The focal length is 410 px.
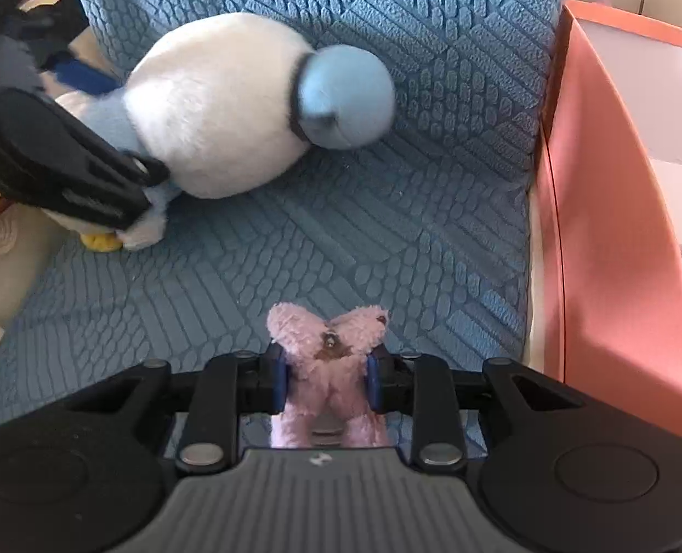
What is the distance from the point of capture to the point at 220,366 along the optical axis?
0.090m

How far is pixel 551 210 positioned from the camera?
0.648 ft

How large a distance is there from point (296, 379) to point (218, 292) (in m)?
0.125

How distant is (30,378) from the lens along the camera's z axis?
0.214 m

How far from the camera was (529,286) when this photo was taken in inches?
7.76

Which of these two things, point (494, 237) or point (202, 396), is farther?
point (494, 237)

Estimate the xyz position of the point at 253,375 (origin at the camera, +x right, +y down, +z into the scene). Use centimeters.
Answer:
(-2.1, 2.4, 9.7)

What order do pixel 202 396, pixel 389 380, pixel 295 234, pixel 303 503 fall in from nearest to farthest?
pixel 303 503 → pixel 202 396 → pixel 389 380 → pixel 295 234

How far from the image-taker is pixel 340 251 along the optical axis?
22.8 cm

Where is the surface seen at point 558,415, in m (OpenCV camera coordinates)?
(0.041, 0.026, 0.066)

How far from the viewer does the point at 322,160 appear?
0.267 m

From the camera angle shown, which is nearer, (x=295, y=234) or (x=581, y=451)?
(x=581, y=451)

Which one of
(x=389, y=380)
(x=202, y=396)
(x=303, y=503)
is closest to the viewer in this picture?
(x=303, y=503)

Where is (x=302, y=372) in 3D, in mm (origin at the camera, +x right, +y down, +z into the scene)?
(-11, 27, 114)

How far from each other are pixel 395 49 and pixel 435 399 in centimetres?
21.6

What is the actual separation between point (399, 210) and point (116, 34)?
0.275 meters

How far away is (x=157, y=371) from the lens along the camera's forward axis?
84 millimetres

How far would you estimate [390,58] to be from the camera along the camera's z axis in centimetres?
22.7

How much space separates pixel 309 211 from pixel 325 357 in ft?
0.477

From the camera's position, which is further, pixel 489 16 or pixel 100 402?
pixel 489 16

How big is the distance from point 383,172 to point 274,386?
0.618ft

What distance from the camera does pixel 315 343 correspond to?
120 mm

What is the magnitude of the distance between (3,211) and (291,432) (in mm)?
289
